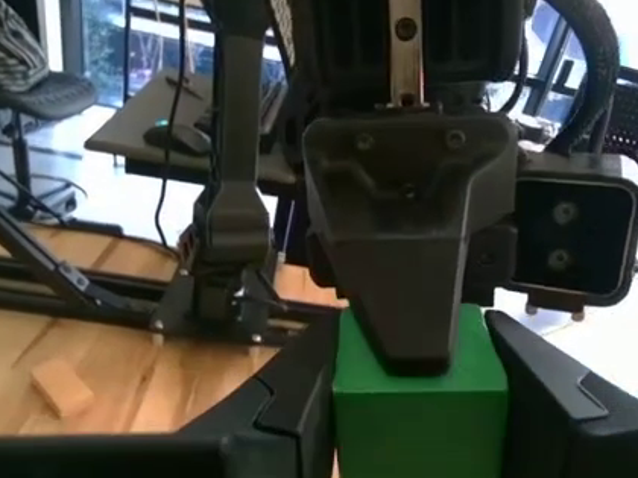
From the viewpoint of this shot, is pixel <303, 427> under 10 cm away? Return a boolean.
true
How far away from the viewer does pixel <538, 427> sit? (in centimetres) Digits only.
6.7
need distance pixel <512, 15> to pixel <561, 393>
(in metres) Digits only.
0.123
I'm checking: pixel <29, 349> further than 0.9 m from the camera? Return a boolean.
false
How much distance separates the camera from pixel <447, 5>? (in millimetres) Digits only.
148
